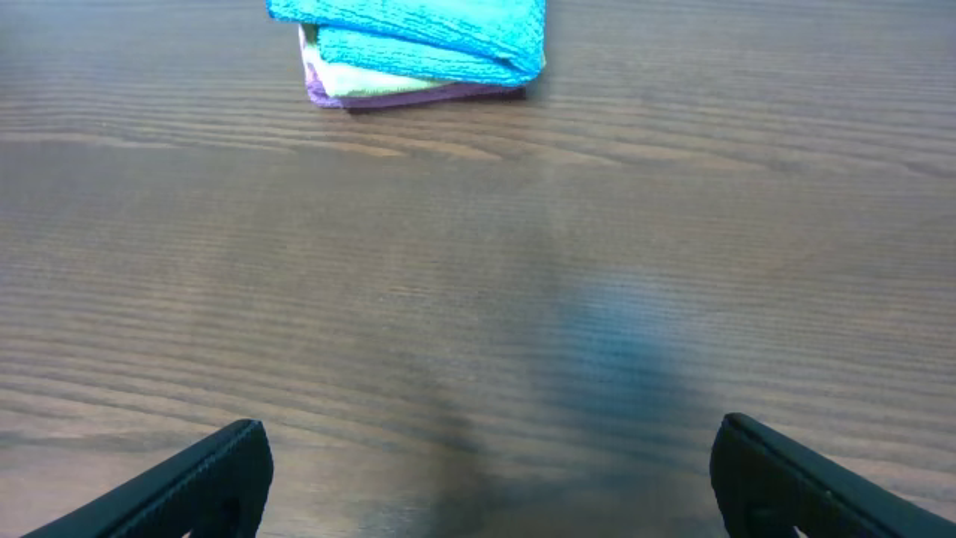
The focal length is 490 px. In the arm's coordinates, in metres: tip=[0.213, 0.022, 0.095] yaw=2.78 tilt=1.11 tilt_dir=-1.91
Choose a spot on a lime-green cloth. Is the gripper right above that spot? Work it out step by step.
Lime-green cloth: at (350, 81)
Where the gripper would land: (484, 533)
Error right in the image ≈ -0.083 m
Error up in the image ≈ 0.237 m
Image right, in the arm's axes = (cos(yaw), sin(yaw)) = (cos(2.78), sin(2.78)) = (-0.935, 0.354)
Image up, in the arm's axes = (-sin(yaw), cos(yaw)) = (-0.354, -0.935)
Move = error right × image right + error up × image up = -0.083 × (-0.935, 0.354) + 0.237 × (-0.354, -0.935) = (-0.006, -0.251) m
Target = tip + move = (0.213, 0.022) + (-0.006, -0.251) = (0.207, -0.229) m
Length of the move = √((-0.006)² + (-0.251)²) = 0.251 m
Lined up (within 0.02 m)? 0.251 ≥ 0.02, so no
